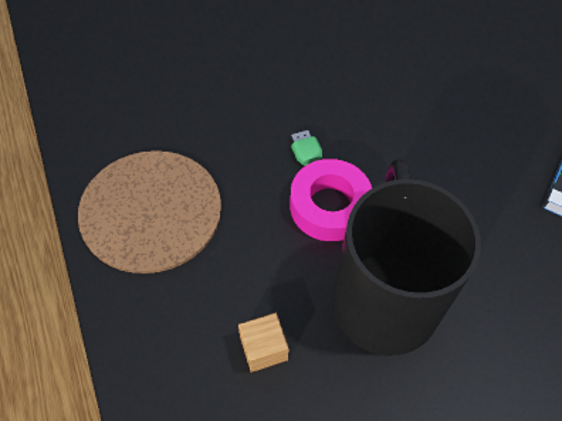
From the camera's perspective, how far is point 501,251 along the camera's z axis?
17.52 inches

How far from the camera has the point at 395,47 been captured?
54.9cm

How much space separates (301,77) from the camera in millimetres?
530

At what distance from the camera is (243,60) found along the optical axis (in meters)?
0.539

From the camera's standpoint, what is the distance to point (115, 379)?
1.301 feet

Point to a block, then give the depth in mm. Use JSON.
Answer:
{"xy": [263, 342], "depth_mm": 383}

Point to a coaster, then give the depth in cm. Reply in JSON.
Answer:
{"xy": [149, 211], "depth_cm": 45.5}

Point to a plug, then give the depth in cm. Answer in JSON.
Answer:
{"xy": [305, 148], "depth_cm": 47.8}

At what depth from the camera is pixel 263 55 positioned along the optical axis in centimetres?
54.2

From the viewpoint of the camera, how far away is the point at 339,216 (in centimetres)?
43.7

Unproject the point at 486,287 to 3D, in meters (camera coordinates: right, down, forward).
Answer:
(0.145, 0.054, 0.430)

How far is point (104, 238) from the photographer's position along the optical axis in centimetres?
44.4
